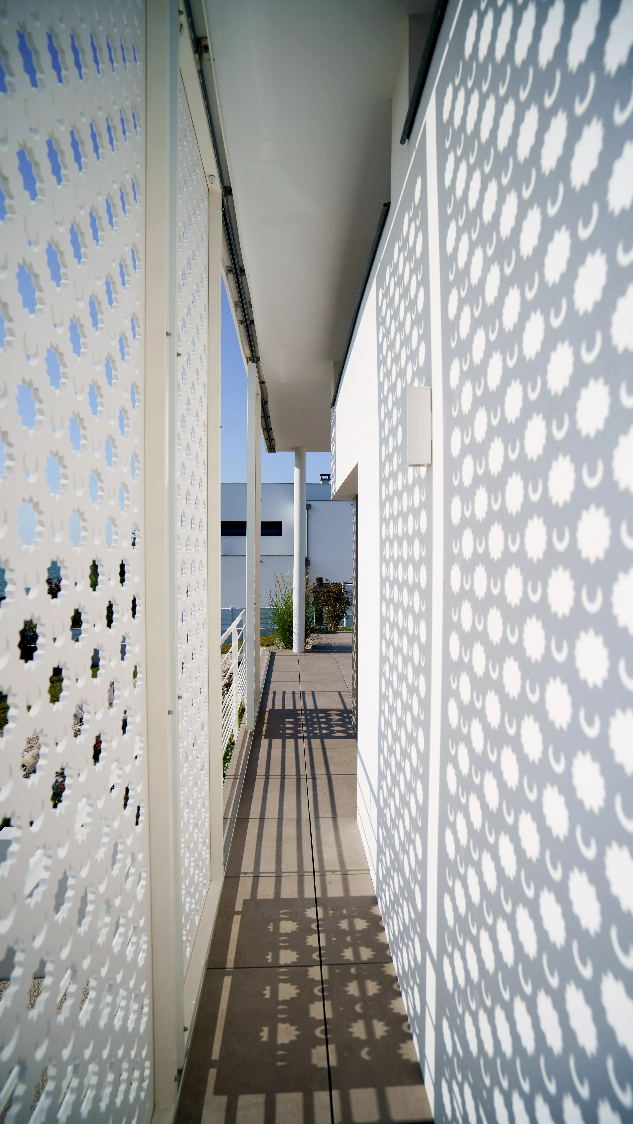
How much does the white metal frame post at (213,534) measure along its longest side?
Approximately 236 centimeters.
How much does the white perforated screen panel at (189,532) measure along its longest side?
Approximately 254 centimeters.
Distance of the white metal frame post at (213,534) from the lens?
It's about 221 centimeters away.
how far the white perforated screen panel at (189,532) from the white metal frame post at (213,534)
The distance is about 33 centimeters.
